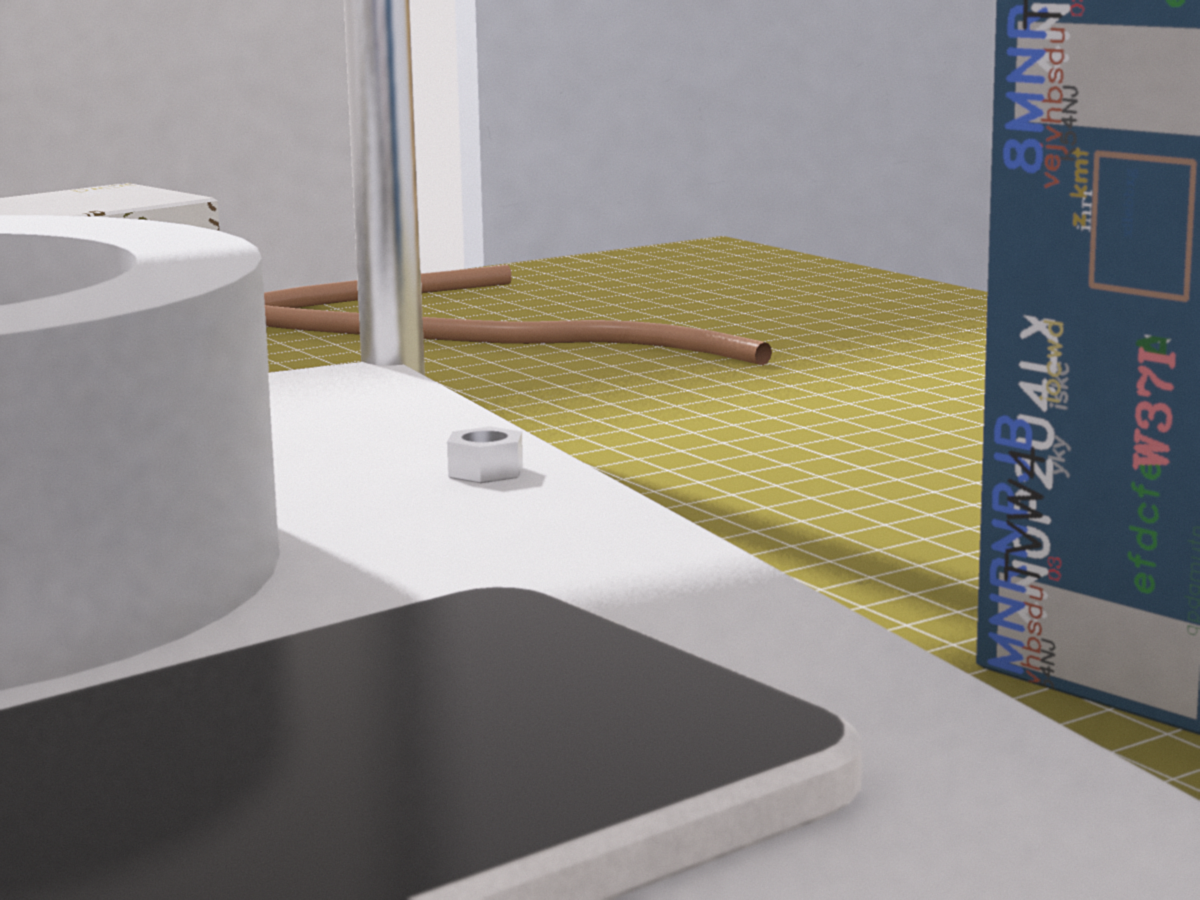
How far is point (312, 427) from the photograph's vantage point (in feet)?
1.363

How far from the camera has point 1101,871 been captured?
0.735 ft

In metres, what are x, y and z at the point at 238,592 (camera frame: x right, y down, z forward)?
(-0.054, 0.021, 0.311)

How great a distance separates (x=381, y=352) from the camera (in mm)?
468

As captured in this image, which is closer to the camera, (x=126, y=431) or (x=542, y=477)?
(x=126, y=431)

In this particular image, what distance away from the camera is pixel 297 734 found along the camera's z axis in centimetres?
24.3

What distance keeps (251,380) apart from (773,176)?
1432 millimetres

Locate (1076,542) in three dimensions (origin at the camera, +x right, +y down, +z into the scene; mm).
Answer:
(69, 13, 303)

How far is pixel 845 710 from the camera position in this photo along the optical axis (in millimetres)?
269

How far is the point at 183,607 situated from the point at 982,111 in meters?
1.608

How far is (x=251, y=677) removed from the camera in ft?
0.856

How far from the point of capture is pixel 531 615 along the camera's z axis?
0.923 feet

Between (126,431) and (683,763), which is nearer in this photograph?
(683,763)

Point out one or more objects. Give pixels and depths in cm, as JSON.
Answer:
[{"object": "nut", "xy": [485, 454], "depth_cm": 37.3}]

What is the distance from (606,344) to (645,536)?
215 mm

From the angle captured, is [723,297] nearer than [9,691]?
No

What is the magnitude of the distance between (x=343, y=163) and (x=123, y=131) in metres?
0.103

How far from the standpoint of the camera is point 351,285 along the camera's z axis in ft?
2.015
